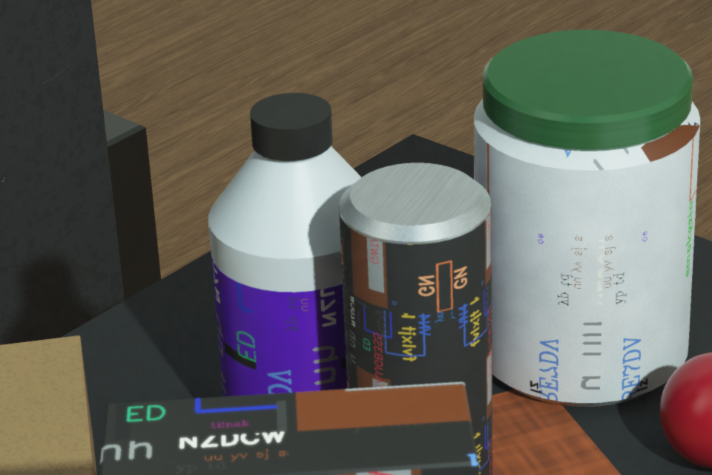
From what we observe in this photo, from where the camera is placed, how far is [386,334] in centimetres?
71.1

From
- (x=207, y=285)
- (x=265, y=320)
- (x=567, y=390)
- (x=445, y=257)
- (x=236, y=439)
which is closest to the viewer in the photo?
(x=236, y=439)

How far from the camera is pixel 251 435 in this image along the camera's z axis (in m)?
0.521

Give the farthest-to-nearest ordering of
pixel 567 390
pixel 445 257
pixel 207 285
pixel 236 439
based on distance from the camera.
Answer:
pixel 207 285 → pixel 567 390 → pixel 445 257 → pixel 236 439

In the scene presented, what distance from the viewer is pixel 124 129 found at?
214.1 centimetres

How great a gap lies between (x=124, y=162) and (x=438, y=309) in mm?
1468

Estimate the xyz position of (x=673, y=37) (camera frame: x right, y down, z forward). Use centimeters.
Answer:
(51.1, -32.2, 329.3)

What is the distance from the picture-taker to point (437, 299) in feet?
2.304

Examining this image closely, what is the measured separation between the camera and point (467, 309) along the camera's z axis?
27.98 inches

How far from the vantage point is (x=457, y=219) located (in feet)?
2.280

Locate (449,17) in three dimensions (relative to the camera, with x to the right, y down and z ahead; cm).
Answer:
(15.6, -36.5, 339.4)

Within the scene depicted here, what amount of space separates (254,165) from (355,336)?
79 mm

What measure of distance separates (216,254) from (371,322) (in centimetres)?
8.1

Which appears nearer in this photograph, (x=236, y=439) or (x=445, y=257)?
(x=236, y=439)

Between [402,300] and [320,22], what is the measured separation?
2.722 metres

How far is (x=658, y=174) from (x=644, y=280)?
46 mm

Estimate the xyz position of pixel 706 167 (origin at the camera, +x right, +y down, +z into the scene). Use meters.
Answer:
(0.499, -0.100, 2.912)

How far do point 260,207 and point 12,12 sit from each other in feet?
1.473

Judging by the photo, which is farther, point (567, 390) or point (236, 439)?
point (567, 390)

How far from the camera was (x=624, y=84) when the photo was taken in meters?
0.783

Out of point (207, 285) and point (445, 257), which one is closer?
point (445, 257)

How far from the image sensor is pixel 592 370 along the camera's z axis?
81.2 cm

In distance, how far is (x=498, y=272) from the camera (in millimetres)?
811
